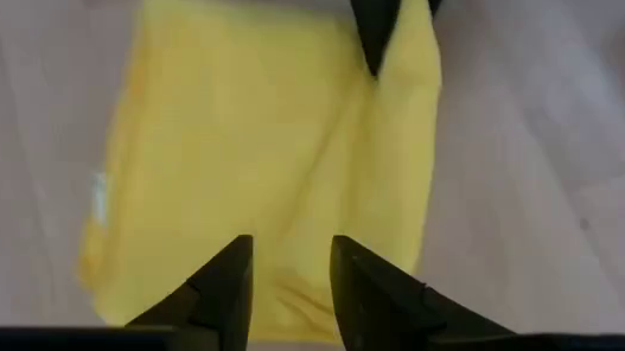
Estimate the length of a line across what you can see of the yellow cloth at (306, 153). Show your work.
Actual size: about 14.2 cm
Edges: (111, 132), (430, 167)
Size in the image = sqrt((430 - 111)^2 + (167 - 132)^2) = 321 px
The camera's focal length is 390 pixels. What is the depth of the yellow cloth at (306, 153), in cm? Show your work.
Distance from the camera = focal length * actual size / size in the image = 390 * 14.2 / 321 = 17.3 cm
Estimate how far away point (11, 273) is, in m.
0.174
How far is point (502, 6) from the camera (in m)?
0.198
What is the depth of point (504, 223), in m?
0.175
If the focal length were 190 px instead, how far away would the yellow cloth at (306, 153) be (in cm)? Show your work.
Distance from the camera = focal length * actual size / size in the image = 190 * 14.2 / 321 = 8.4 cm
